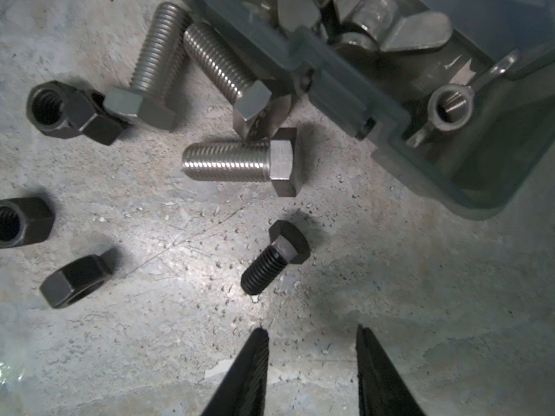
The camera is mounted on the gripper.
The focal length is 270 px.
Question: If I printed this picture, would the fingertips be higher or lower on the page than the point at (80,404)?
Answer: Higher

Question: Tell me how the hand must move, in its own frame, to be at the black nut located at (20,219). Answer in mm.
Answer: Left: 126 mm, then up: 24 mm, then forward: 40 mm

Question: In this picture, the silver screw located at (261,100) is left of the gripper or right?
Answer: Left

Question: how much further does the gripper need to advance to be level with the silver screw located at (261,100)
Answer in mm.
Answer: 41 mm

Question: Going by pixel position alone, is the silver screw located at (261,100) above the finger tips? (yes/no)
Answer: Yes

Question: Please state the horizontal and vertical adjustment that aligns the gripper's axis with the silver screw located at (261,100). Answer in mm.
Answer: Left: 16 mm, then up: 71 mm

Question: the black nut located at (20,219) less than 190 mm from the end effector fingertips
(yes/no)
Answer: Yes

